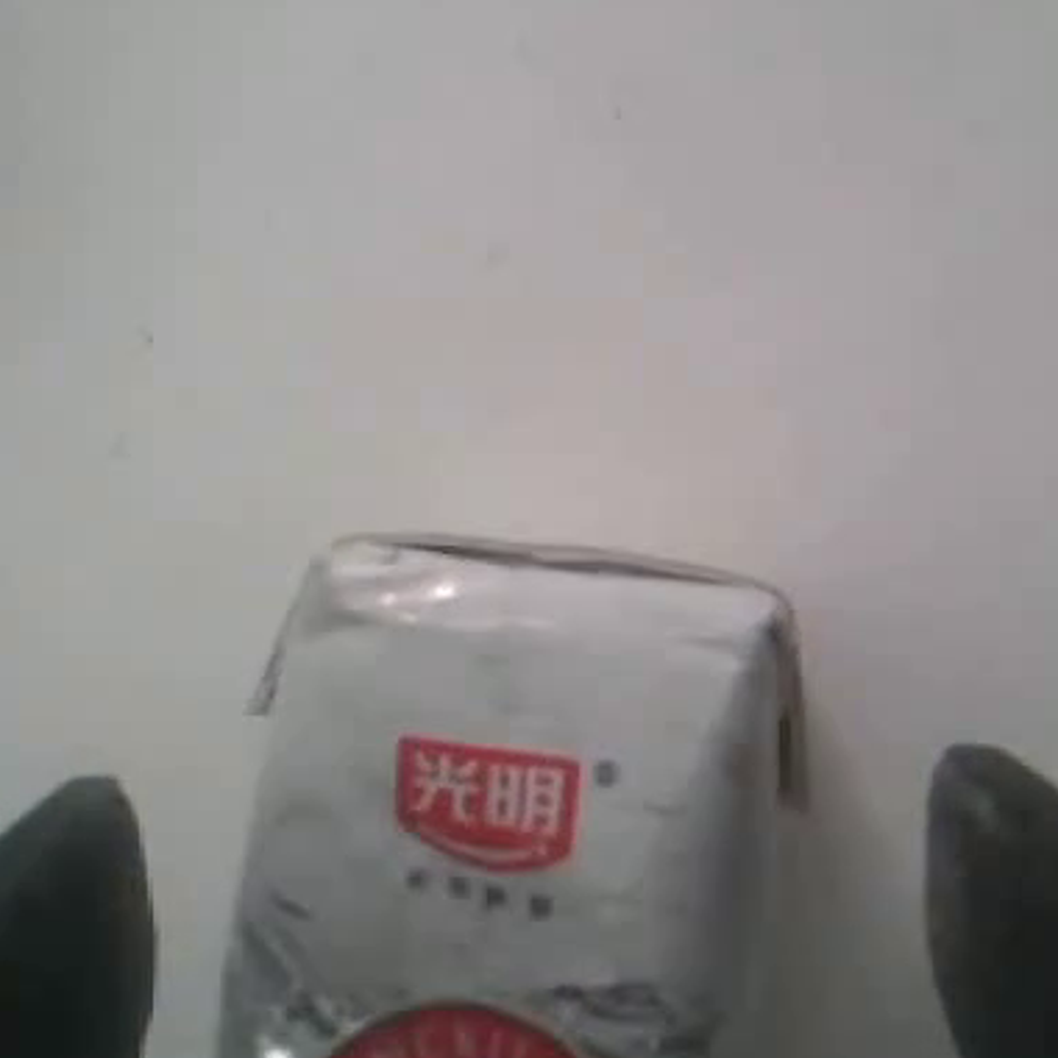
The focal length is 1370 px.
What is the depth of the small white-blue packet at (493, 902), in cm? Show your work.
Real span ≈ 4.8 cm
Edge pixels: (244, 873), (756, 934)
Span in pixels = sqrt((756 - 244)^2 + (934 - 873)^2) = 516 px
Distance = focal length * real span / span in pixels = 1370 * 4.8 / 516 = 12.7 cm
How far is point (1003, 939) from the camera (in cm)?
10.3
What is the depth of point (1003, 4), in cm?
16.1
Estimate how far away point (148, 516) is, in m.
0.17
